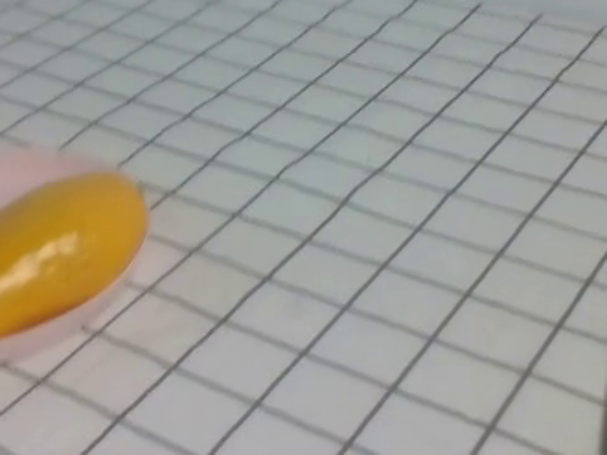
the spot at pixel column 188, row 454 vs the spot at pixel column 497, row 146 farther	spot at pixel column 497, row 146
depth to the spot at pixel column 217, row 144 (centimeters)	67
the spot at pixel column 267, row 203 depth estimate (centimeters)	61
